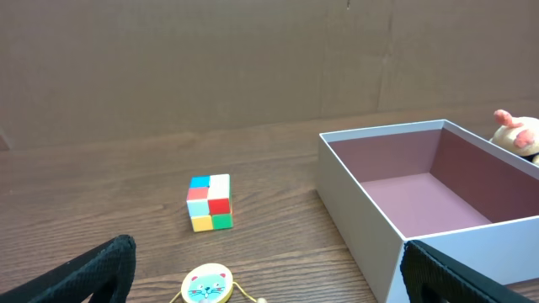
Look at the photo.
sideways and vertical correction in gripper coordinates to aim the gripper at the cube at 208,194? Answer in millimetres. Move 73 millimetres left and 114 millimetres down.
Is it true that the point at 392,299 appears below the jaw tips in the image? Yes.
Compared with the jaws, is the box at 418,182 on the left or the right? I'd say right.
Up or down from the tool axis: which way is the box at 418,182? You'd move down.
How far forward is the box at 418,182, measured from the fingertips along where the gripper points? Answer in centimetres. About 28.0 centimetres along the axis.
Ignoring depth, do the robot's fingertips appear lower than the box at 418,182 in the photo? Yes.
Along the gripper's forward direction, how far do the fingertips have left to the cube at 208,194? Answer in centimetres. Around 19.8 centimetres to go.
